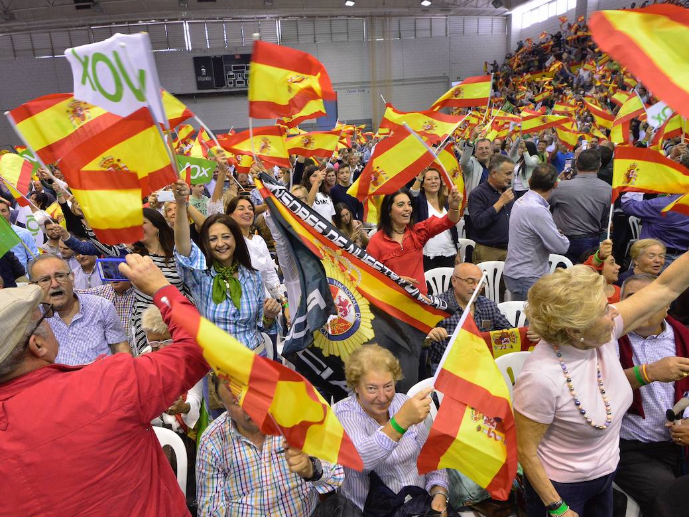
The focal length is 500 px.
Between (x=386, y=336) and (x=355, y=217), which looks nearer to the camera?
(x=386, y=336)

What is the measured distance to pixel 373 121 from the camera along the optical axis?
1049 inches

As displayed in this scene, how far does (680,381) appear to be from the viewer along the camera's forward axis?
2346 mm

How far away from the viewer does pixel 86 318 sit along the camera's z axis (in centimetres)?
271

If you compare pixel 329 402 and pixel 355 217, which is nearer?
pixel 329 402

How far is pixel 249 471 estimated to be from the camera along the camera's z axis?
200cm

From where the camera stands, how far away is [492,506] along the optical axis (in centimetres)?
240

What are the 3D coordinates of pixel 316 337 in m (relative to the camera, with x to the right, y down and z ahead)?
(-0.16, 0.45, 2.81)

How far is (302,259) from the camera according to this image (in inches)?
99.1

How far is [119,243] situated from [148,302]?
1.06 meters

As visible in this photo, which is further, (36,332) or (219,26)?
(219,26)

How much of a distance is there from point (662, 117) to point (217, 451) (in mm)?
5703

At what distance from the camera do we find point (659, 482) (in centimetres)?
224

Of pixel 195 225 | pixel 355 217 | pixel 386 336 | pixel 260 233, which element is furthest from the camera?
pixel 355 217

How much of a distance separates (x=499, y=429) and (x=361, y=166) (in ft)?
33.7

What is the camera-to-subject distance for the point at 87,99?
7.00 feet

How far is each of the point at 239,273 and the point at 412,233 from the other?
59.3 inches

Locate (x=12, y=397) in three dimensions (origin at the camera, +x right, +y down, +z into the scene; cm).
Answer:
(-90, 38, 128)

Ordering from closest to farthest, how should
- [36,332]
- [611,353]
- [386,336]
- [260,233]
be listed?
1. [36,332]
2. [611,353]
3. [386,336]
4. [260,233]

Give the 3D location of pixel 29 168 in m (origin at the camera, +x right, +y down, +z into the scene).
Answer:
(-3.58, -1.02, 5.45)

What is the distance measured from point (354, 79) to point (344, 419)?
2530 cm

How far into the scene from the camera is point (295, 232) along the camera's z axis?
2.53 metres

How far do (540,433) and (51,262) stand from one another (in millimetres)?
2542
